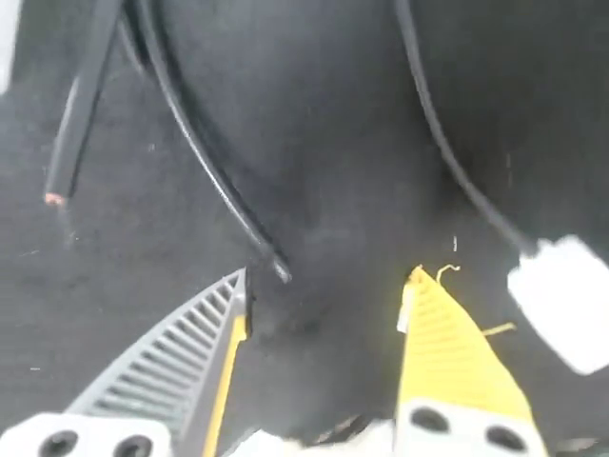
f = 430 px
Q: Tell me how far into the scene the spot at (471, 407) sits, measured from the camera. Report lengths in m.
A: about 0.077 m
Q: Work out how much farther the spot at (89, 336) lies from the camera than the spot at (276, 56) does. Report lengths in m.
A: about 0.053 m
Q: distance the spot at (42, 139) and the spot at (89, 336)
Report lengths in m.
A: about 0.079 m
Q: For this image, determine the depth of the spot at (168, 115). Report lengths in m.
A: about 0.117 m
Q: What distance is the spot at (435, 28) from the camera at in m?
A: about 0.108 m
